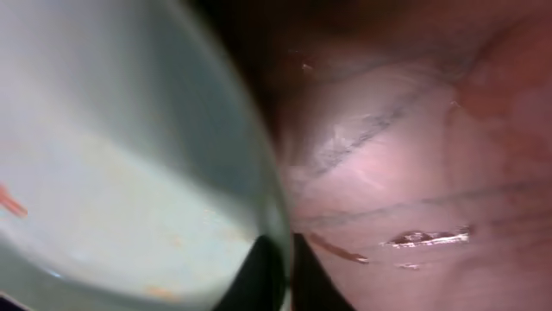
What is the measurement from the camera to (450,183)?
0.11m

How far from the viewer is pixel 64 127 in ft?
0.40

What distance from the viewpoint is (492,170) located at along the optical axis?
0.338 ft

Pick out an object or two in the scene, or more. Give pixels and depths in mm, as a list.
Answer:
- plate (104, 174): 130 mm

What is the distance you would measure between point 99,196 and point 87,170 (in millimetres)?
14

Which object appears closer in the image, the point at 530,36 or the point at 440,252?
the point at 530,36

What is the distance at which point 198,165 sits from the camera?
0.384 ft

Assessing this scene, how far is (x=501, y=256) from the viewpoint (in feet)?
0.41

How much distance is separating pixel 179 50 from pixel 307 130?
0.173 ft

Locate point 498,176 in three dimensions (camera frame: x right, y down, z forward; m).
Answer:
(0.084, 0.008, 0.104)

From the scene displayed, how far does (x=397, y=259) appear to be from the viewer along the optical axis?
5.30 inches

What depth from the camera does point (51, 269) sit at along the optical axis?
167mm

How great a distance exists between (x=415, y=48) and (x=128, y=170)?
12.3cm

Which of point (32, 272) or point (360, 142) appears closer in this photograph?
point (360, 142)

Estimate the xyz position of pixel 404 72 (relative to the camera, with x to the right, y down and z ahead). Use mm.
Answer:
(41, -26, 88)

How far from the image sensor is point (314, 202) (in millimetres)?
121

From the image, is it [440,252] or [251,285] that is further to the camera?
[440,252]

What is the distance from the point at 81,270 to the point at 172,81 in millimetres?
137
